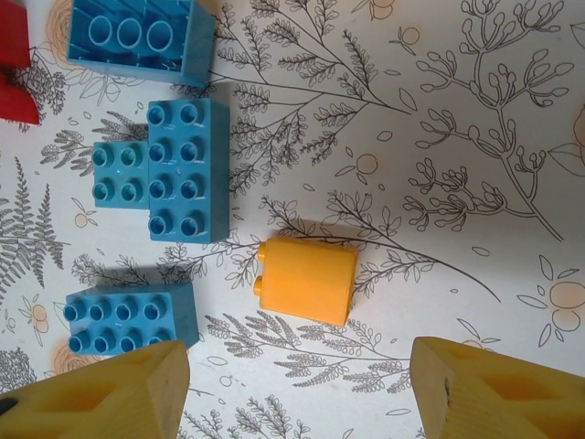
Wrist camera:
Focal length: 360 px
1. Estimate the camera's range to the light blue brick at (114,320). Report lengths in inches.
6.9 inches
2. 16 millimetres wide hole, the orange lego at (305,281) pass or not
nope
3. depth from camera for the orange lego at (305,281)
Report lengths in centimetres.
15.0 centimetres
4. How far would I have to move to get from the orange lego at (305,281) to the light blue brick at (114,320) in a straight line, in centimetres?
9.9 centimetres
